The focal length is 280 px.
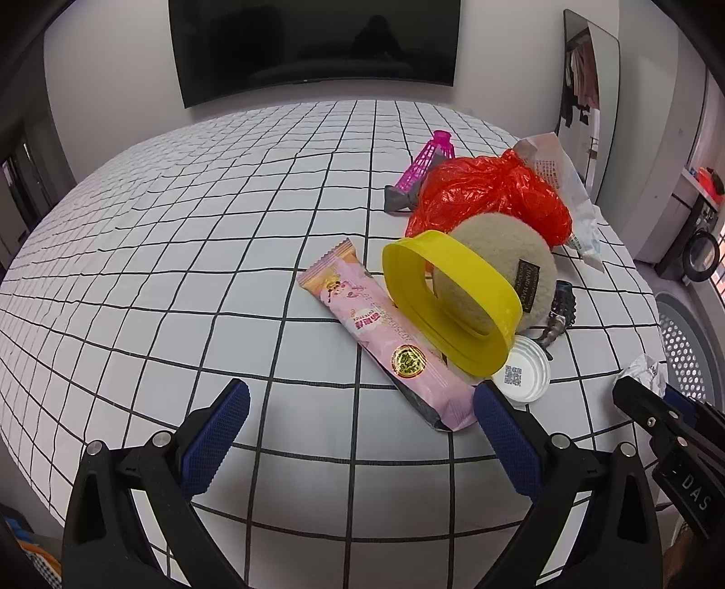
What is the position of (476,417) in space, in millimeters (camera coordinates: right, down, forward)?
(48, 49, 104)

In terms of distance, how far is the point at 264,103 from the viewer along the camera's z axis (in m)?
1.110

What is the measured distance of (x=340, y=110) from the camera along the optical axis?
0.476 metres

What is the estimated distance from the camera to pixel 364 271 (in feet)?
0.540

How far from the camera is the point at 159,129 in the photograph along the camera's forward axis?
3.665 ft

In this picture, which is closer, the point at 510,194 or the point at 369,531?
the point at 369,531

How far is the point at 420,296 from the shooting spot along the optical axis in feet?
0.499

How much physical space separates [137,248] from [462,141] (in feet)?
1.524

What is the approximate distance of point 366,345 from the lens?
0.132m

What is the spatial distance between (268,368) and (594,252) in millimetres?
233

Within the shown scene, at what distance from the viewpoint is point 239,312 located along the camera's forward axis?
0.165 m

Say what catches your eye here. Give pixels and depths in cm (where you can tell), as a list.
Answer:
- glossy pink snack wrapper [389, 344]: 12.7 cm
- dark wall screen [313, 43]
- leaning mirror [589, 91]
- washing machine [699, 247]

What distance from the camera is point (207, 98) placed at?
0.994 metres

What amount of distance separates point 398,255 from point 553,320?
11.5cm

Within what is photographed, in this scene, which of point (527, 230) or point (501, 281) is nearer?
point (501, 281)

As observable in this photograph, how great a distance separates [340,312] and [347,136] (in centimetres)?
33.1

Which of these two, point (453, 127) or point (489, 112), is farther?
point (489, 112)

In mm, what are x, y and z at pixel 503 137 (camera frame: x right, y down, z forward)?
(266, -315, 409)
